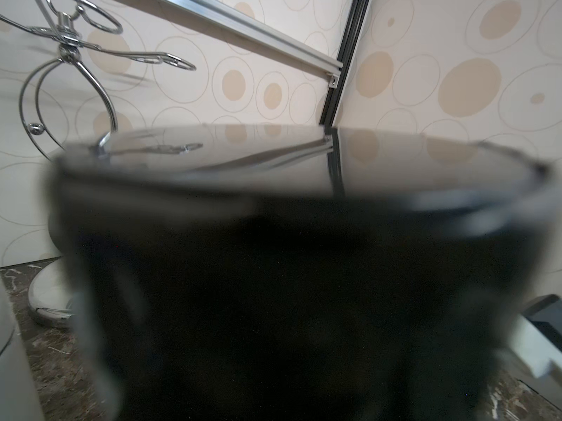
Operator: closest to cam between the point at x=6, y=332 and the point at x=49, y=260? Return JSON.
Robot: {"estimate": "point at x=6, y=332"}
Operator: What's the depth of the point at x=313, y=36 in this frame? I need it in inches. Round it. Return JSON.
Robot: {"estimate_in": 23}
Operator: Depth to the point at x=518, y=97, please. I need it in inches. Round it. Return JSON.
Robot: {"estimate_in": 17}
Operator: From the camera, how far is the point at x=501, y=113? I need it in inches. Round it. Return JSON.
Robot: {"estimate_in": 18}
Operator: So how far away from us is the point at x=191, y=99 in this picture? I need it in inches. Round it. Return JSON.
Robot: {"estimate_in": 19}
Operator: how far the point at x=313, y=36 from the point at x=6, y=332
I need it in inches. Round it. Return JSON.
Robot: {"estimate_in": 27}
